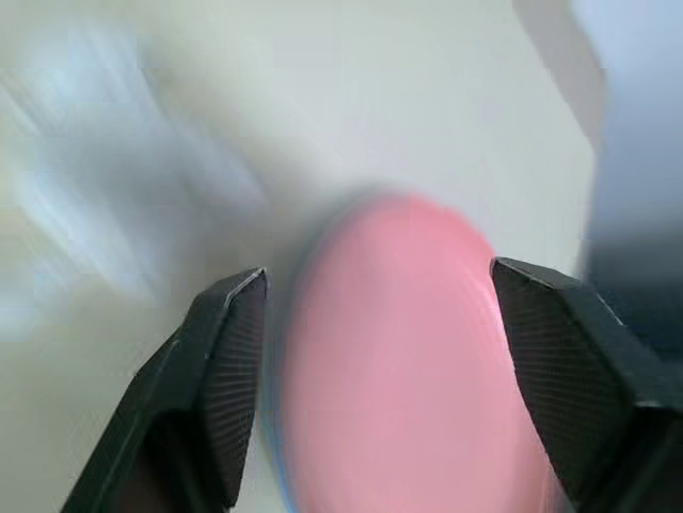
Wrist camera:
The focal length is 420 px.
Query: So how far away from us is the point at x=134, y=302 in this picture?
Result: roughly 13.6 centimeters
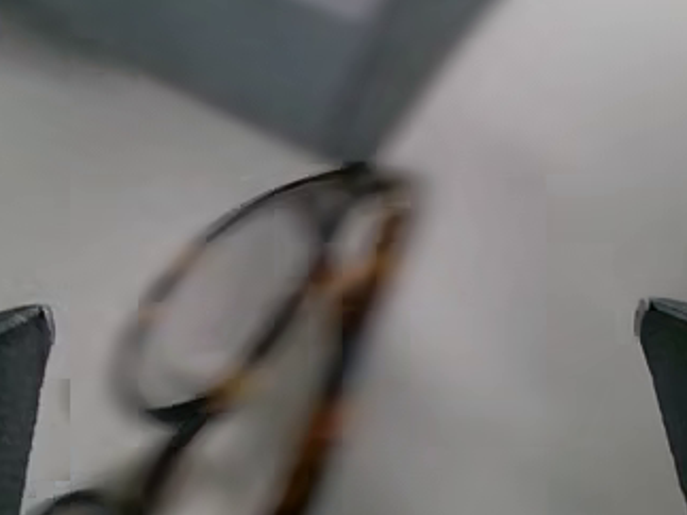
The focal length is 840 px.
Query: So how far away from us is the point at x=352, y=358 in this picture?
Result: roughly 15.2 centimeters
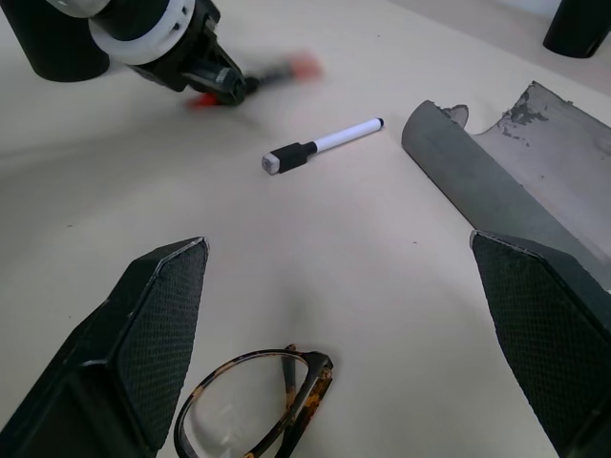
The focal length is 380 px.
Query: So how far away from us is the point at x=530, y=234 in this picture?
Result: roughly 20.7 centimeters
